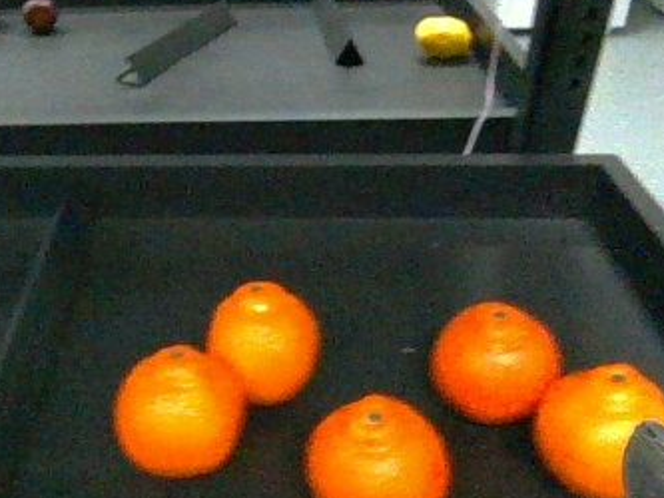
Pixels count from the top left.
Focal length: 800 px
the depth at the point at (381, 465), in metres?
0.521 m
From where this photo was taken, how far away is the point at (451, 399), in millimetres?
642 mm
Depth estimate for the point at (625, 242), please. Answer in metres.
0.851 m
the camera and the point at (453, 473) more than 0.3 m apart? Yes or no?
yes
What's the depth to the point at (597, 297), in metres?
0.819 m
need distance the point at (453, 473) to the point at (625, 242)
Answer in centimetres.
36.4 cm
